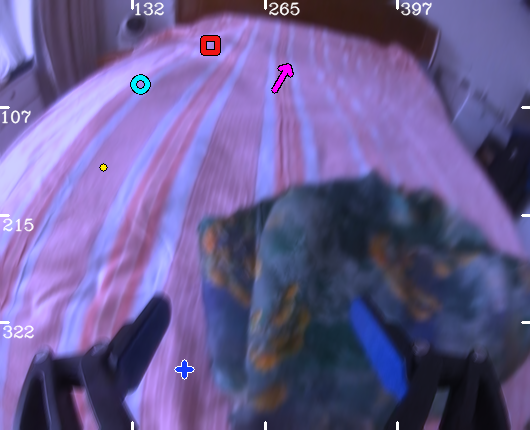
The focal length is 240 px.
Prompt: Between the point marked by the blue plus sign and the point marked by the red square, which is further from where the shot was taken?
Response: The point marked by the red square.

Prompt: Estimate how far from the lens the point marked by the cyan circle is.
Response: 471 millimeters or so.

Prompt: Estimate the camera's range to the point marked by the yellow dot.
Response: 295 millimeters.

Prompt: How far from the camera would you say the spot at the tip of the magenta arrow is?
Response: The spot at the tip of the magenta arrow sits about 762 millimeters away.

